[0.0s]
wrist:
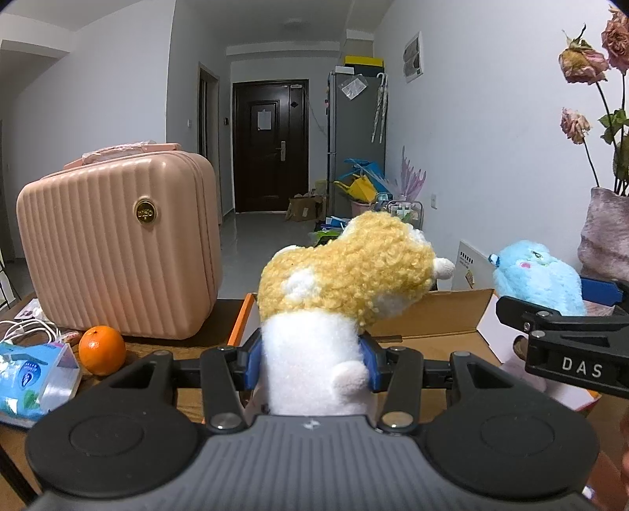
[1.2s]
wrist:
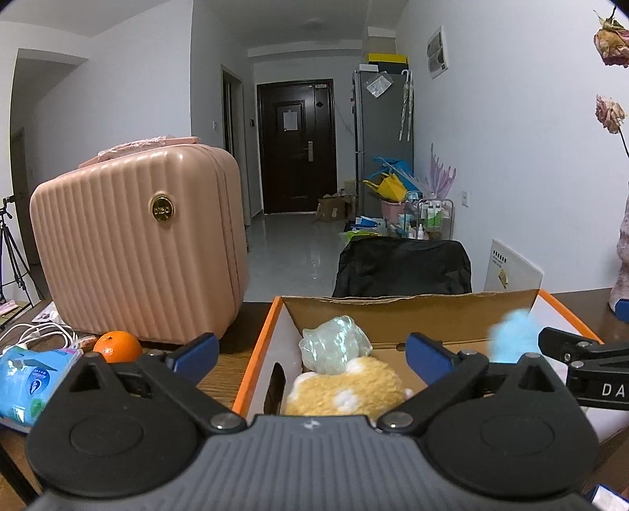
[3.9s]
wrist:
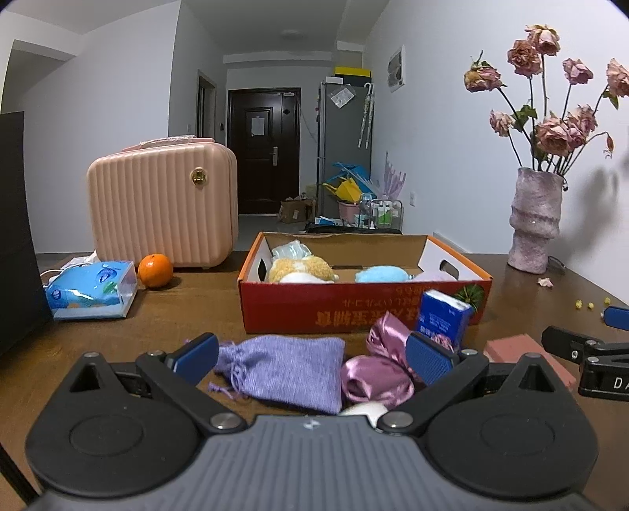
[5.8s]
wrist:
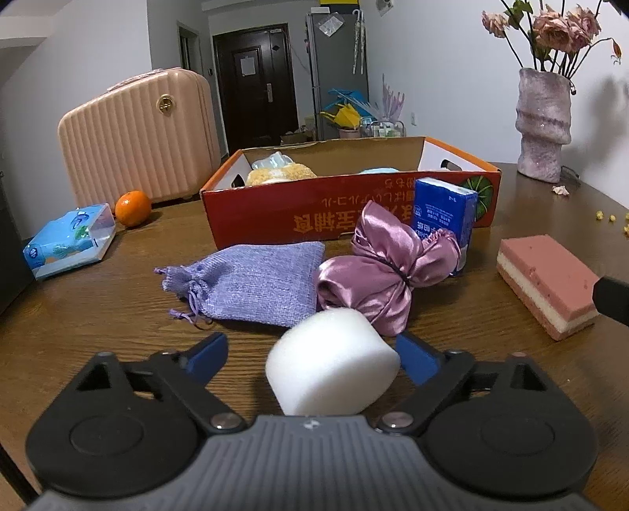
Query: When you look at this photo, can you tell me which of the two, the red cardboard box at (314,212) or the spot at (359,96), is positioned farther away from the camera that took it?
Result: spot at (359,96)
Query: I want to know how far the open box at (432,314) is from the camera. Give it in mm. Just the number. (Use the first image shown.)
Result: 358
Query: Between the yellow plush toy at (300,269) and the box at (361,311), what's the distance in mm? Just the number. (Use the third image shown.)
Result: 111
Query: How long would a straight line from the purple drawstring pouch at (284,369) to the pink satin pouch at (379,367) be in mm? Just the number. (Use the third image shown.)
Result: 80
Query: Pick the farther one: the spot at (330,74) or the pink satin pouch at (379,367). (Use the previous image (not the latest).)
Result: spot at (330,74)
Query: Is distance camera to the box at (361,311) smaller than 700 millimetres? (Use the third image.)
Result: Yes.
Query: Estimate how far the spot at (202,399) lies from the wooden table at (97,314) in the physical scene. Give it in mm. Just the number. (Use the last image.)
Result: 250
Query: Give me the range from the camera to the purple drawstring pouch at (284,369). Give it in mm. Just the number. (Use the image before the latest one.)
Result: 240
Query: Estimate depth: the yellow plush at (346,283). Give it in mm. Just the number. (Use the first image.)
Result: 136
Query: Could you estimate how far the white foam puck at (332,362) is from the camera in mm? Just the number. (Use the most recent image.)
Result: 113
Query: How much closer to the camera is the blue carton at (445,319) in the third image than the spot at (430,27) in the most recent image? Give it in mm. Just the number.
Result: 819
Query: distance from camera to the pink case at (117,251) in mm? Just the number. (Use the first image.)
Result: 288
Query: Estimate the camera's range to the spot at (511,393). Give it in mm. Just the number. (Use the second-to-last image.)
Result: 60
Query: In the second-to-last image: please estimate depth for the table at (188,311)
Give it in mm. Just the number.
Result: 394
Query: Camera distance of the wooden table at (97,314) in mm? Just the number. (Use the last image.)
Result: 233
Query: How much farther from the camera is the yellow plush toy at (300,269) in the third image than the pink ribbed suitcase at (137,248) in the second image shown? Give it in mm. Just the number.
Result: 132
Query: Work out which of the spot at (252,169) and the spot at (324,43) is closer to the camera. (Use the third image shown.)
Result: spot at (324,43)
